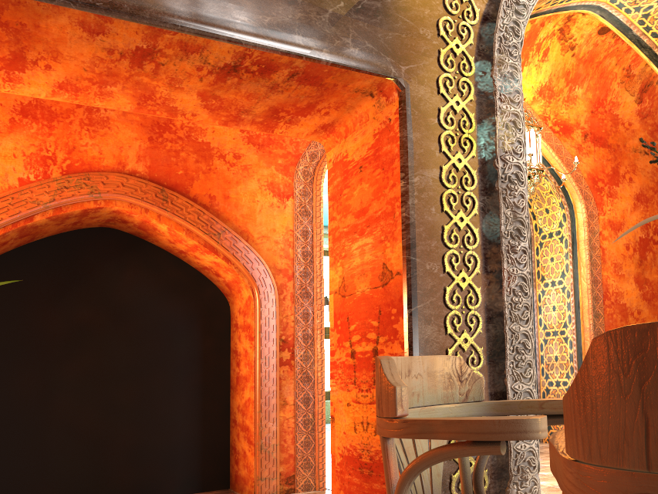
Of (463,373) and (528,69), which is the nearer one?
(463,373)

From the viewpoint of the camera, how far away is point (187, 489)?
265 inches

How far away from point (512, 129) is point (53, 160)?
4.01 m

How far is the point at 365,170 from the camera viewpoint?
4.10 m

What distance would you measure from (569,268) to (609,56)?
281cm

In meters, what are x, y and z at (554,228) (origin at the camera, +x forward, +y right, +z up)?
(8.72, 3.07, 0.28)

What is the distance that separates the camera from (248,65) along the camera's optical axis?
11.8 ft

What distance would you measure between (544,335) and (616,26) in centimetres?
428

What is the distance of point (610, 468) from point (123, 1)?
10.1 ft

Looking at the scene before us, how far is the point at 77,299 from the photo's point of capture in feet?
22.1

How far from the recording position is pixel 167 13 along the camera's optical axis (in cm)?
328

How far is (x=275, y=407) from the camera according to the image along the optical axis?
6351 millimetres

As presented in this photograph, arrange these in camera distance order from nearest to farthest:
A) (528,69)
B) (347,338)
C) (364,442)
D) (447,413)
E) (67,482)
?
(447,413) → (364,442) → (347,338) → (67,482) → (528,69)

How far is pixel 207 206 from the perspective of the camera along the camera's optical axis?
6499 millimetres

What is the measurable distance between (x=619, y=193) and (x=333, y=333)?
595 centimetres

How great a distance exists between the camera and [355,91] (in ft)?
12.7

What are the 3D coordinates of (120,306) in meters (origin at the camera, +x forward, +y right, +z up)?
(6.85, -1.95, -0.59)

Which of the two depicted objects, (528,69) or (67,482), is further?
(528,69)

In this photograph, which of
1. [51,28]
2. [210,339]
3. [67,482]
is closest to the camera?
[51,28]

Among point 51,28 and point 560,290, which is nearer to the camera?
point 51,28

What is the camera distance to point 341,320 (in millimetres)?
4293

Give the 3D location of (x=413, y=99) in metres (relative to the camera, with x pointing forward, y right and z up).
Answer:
(3.71, 0.46, 0.82)

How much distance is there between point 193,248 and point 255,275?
629 millimetres
